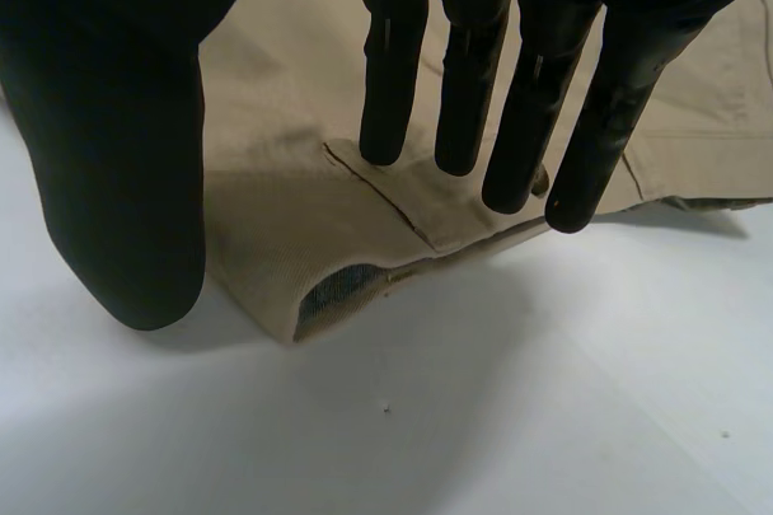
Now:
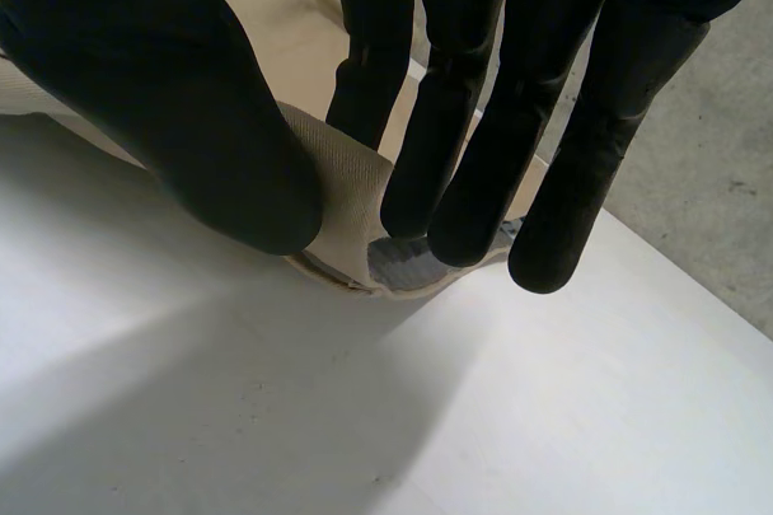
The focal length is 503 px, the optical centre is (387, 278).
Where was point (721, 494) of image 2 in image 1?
out of view
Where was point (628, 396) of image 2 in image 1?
out of view
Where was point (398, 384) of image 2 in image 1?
out of view
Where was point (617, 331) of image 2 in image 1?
out of view
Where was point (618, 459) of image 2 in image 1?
out of view
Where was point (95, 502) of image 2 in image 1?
out of view
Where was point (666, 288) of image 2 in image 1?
out of view
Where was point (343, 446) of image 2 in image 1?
out of view
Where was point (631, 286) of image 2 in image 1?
out of view
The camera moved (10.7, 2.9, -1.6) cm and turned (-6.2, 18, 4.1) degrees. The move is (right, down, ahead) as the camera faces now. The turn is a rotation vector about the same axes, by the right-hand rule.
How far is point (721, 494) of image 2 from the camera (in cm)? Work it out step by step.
Match in image 1: out of view, so can't triangulate
Depth by eye: about 26.1 cm
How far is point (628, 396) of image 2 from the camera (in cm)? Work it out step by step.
Match in image 1: out of view, so can't triangulate
Depth by eye: about 28.1 cm
